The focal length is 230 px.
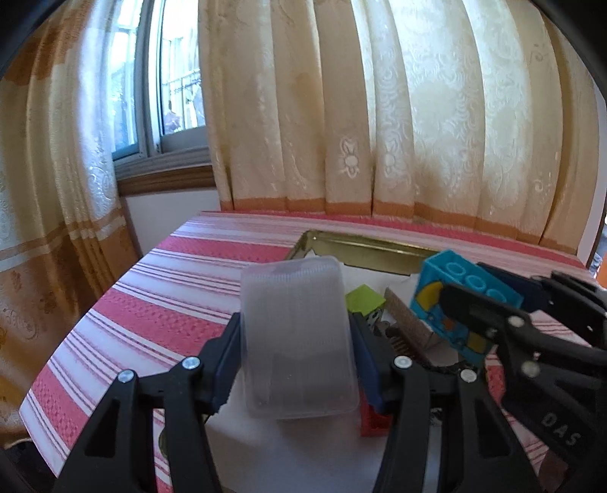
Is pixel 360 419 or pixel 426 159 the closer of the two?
pixel 360 419

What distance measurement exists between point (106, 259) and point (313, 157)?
2.311 feet

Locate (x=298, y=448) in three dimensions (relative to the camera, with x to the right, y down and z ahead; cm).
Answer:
(0.1, 13.4, 12.3)

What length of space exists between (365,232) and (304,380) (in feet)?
1.16

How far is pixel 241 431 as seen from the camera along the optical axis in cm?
13.3

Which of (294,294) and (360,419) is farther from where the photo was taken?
(360,419)

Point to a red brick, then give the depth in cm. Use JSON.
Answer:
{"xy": [374, 421], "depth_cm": 11.9}

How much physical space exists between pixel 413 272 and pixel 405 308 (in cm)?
9.0

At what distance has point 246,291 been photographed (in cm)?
11.3

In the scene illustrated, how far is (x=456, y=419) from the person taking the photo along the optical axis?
0.05 m

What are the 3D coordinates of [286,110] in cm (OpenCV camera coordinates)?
(-1.9, -26.9, 35.8)

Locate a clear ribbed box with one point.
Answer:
(299, 341)

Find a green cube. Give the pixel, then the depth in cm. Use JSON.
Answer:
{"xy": [364, 299], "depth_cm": 20.9}

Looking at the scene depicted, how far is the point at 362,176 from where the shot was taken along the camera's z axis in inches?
16.24

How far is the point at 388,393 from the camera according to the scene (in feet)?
0.22

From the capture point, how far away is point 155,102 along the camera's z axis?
0.52m

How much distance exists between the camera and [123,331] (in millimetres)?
213

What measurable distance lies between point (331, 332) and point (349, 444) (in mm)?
104

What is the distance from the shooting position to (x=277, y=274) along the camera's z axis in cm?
11.7
